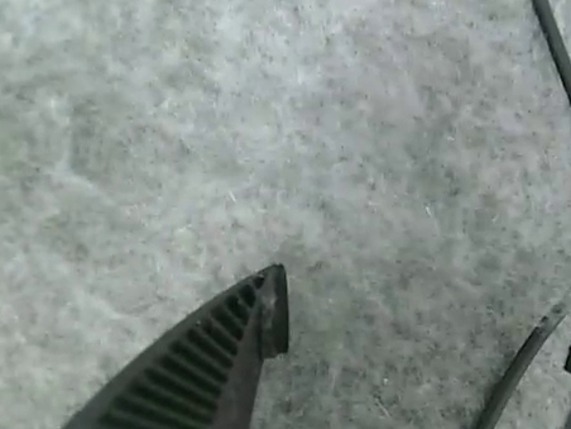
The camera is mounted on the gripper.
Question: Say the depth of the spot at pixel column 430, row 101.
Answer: 17.2 cm, roughly.

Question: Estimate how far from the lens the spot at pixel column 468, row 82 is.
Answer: Its depth is about 17.6 cm.

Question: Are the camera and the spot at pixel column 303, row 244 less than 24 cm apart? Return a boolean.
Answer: True

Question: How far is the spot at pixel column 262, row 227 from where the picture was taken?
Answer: Around 15.1 cm.

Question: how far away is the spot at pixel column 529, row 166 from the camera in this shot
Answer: 17.8 cm or so.

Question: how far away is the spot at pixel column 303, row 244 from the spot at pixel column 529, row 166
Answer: My estimate is 8.1 cm.

